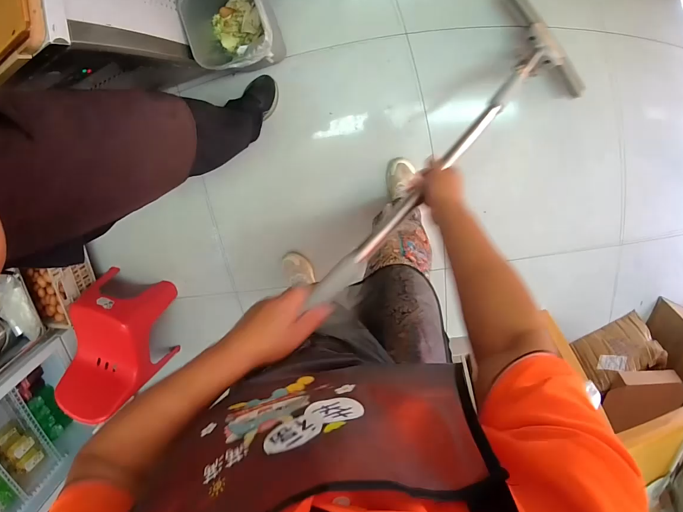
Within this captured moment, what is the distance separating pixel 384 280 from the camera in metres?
0.678

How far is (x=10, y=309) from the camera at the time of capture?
3.236 ft

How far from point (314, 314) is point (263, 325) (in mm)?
66

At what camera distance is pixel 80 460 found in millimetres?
258

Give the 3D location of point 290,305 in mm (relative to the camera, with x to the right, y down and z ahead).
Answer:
(-62, 60, 438)

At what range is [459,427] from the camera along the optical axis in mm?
221

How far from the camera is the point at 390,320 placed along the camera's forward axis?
0.601 metres

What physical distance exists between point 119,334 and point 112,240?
426mm

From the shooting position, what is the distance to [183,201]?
1.254 m

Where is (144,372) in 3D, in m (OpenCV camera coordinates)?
(-0.744, 0.456, 1.200)

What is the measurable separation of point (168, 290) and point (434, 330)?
103.7cm

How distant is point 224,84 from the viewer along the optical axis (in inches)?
42.04

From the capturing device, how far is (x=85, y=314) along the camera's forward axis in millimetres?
1106

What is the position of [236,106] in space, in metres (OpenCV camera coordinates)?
(-0.284, -0.430, 0.947)

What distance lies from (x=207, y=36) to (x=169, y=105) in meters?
0.422

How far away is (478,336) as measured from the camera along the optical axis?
378 millimetres
